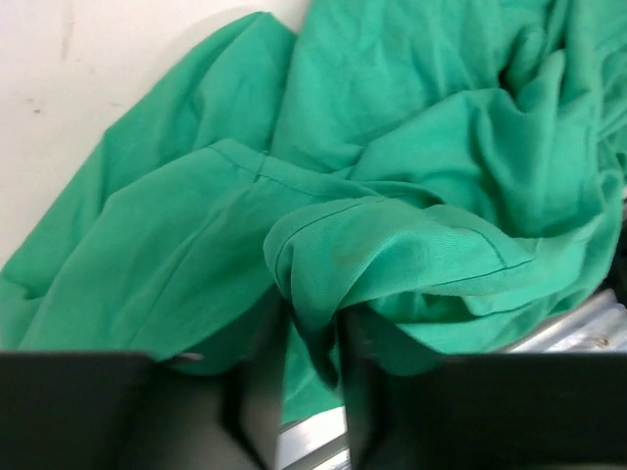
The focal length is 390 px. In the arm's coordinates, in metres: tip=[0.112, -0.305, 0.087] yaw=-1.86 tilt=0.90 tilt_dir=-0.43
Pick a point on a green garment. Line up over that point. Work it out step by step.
Green garment: pixel (414, 159)
Going straight down, the gripper lands at: (311, 285)
Gap right in the picture ~ 0.055 m
Gap up in the picture ~ 0.056 m
Picture right, in the arm's axes = (cos(yaw), sin(yaw)) = (cos(-1.86), sin(-1.86)) = (-0.285, -0.958)
Picture up, in the arm's axes = (-sin(yaw), cos(yaw)) = (0.958, -0.285)
Move = gap right * picture right + gap up * picture up = 0.055 * (-0.285, -0.958) + 0.056 * (0.958, -0.285) = (0.038, -0.069) m
New position = tip + move = (0.112, -0.305) + (0.038, -0.069) = (0.150, -0.374) m
Distance to move = sqrt(0.038**2 + (-0.069)**2) = 0.079 m
Lined up before moving (within 0.02 m)? 0.079 >= 0.02, so no
